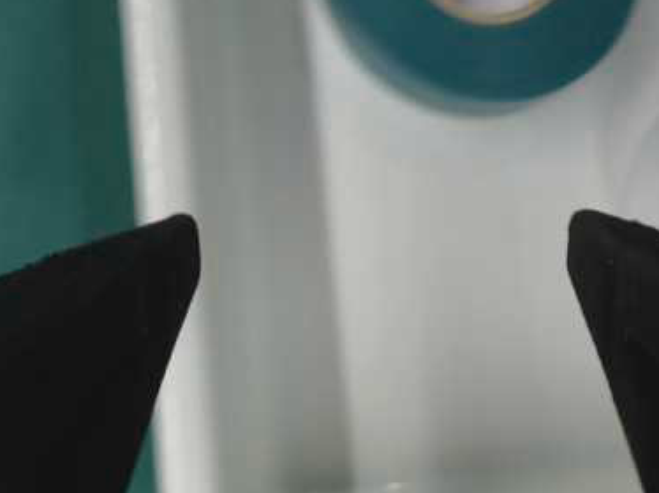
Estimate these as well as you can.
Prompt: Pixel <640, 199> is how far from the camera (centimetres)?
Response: Depth: 25.9 centimetres.

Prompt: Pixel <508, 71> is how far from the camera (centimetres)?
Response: Depth: 24.2 centimetres.

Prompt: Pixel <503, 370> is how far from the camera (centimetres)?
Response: Depth: 25.7 centimetres.

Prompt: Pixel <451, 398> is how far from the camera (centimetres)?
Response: Depth: 25.4 centimetres.

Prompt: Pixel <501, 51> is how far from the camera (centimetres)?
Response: Depth: 24.2 centimetres.

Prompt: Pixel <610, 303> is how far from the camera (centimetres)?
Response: Depth: 13.7 centimetres.

